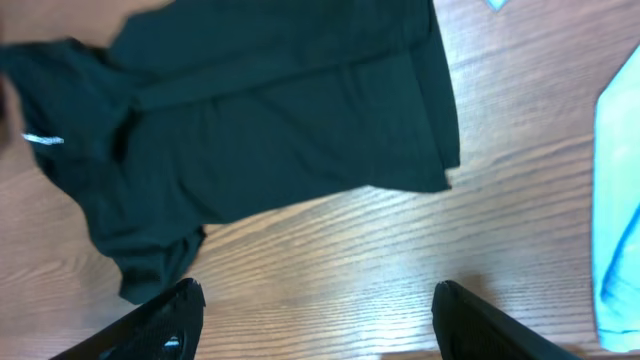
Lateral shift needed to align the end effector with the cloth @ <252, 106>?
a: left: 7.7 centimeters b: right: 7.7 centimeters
a: left: 7.7 centimeters

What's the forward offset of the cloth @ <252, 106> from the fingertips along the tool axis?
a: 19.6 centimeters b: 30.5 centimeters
b: 30.5 centimeters

